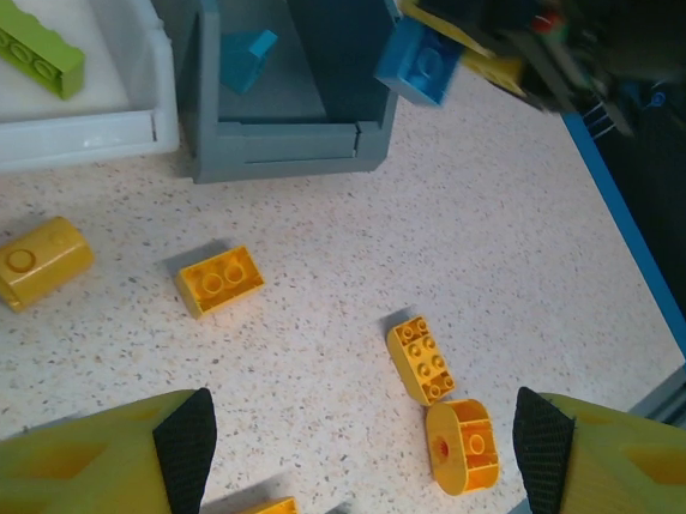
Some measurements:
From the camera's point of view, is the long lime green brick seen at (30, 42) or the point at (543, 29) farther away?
The long lime green brick seen at (30, 42)
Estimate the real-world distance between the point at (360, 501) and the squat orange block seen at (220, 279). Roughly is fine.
~18 cm
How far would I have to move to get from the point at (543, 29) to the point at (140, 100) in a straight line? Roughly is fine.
~28 cm
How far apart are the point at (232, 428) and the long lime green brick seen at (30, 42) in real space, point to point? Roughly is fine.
~27 cm
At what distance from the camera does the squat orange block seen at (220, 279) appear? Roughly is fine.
~31 cm
